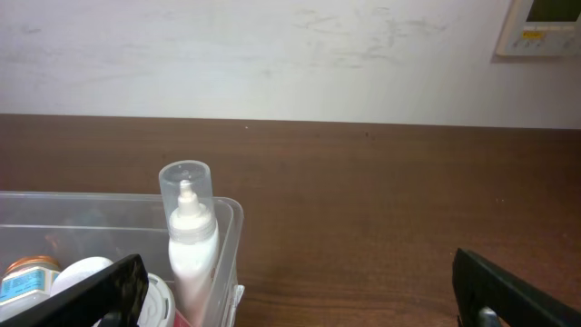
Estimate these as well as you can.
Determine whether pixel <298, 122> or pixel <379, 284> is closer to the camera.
pixel <379, 284>
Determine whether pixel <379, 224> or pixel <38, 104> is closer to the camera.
pixel <379, 224>
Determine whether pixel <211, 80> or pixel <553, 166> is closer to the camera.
pixel <553, 166>
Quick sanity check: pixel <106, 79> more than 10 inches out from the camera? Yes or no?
yes
